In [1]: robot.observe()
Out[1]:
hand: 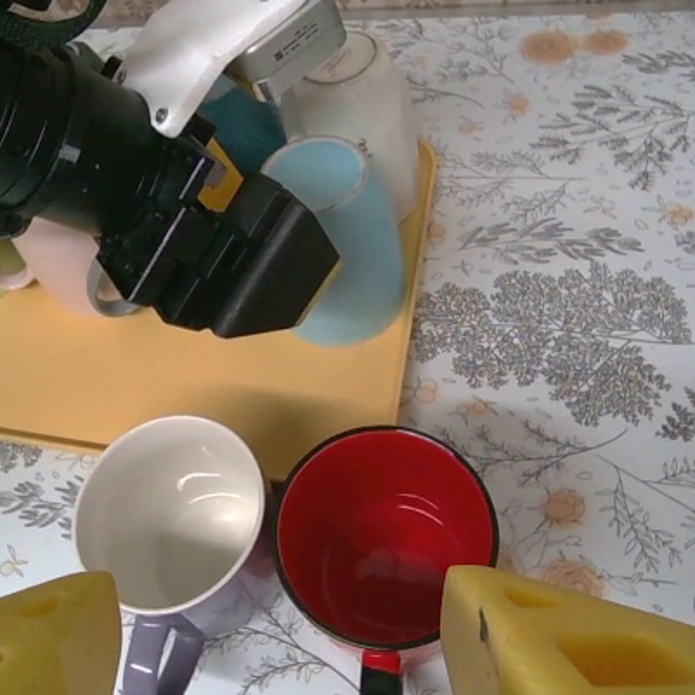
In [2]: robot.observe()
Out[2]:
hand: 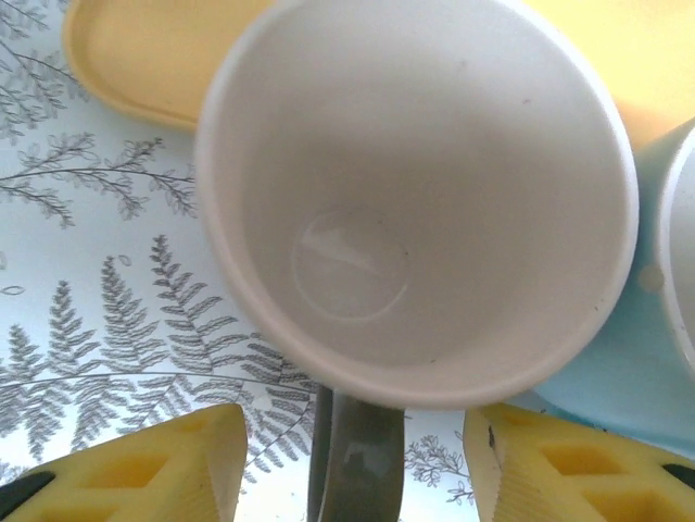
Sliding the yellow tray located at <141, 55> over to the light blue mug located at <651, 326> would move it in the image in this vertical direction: down.
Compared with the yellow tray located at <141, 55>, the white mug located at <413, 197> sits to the right in the photo.
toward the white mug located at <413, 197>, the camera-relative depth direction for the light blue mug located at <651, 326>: farther
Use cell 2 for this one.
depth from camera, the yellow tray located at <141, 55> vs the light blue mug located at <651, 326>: farther
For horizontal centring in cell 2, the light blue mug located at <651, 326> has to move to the left.
